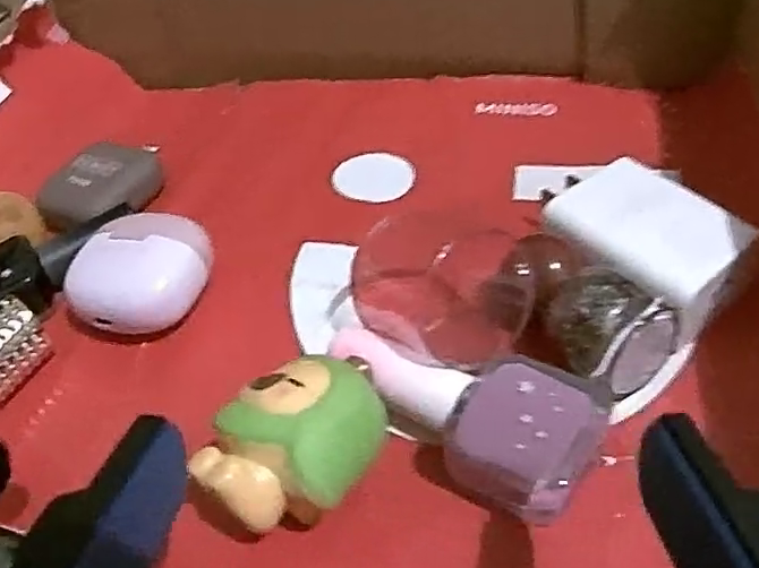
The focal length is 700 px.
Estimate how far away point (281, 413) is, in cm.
15.2
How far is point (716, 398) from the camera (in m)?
0.181
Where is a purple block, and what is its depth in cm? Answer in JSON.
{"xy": [530, 426], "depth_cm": 16.2}
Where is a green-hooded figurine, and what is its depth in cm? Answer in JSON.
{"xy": [304, 431], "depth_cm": 14.9}
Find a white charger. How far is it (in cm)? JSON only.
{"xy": [663, 237], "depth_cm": 19.7}
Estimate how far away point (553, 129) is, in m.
0.292
